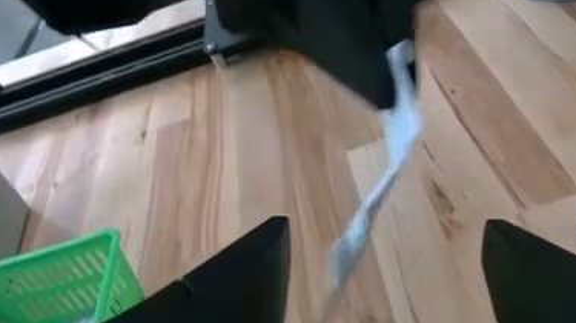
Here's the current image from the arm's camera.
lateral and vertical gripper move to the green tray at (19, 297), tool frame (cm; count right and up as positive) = -22.3, -13.7
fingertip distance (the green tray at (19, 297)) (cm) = 31.4
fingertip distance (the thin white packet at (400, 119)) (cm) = 2.9
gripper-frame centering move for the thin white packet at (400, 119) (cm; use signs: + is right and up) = 0.2, 2.7
